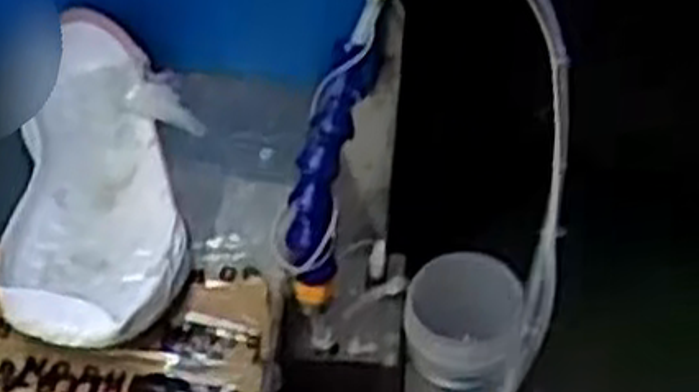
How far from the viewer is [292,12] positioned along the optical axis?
36.41 inches

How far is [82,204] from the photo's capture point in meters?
0.719

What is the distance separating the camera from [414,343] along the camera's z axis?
75.0cm

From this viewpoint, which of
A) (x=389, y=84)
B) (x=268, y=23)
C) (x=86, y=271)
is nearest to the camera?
(x=86, y=271)

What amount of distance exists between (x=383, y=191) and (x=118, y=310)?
31.5cm

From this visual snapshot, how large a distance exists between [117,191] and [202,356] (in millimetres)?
126

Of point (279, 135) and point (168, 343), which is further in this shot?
point (279, 135)

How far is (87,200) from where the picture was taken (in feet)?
2.365

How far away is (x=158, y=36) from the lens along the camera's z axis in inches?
37.20

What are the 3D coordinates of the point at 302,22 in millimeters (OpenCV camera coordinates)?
(-36, -133, 943)

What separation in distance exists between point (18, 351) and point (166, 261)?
0.292 ft

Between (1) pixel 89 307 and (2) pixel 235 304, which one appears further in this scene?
(2) pixel 235 304

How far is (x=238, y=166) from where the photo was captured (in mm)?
753

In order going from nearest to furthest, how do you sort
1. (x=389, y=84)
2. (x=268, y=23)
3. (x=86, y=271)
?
(x=86, y=271), (x=389, y=84), (x=268, y=23)

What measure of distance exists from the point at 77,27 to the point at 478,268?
0.956 feet

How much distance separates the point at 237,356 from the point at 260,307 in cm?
3.6

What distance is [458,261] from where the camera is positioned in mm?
773

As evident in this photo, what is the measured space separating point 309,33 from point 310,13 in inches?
1.39

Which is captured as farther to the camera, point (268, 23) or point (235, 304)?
point (268, 23)

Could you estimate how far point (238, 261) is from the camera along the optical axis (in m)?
0.698

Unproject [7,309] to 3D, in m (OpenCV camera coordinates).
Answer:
(-0.174, 0.058, 0.628)

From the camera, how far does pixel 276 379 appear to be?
664 mm

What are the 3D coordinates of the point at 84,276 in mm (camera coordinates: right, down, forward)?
(-143, 43, 668)
